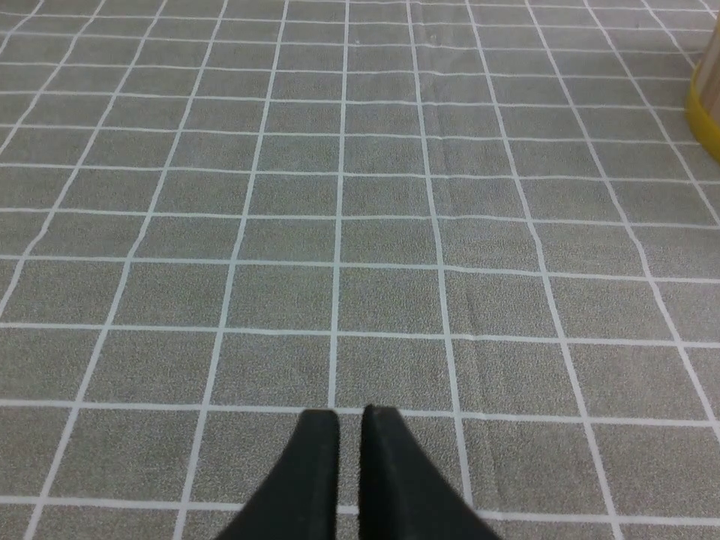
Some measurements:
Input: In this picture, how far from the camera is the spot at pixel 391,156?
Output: 15.3 in
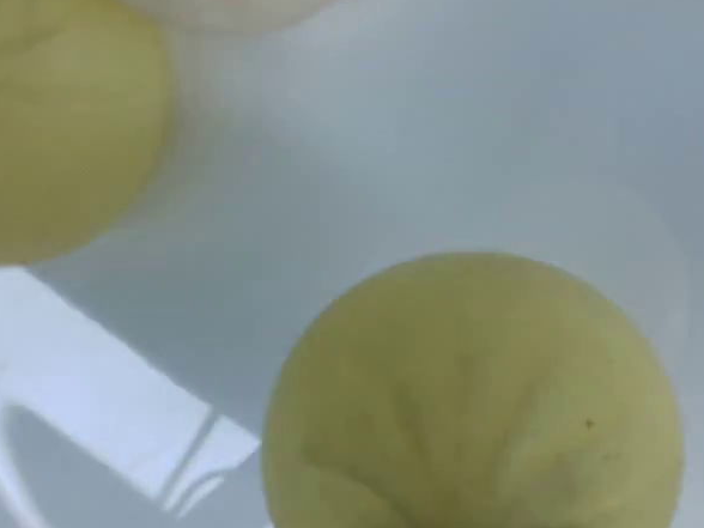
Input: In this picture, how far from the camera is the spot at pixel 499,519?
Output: 4.2 in
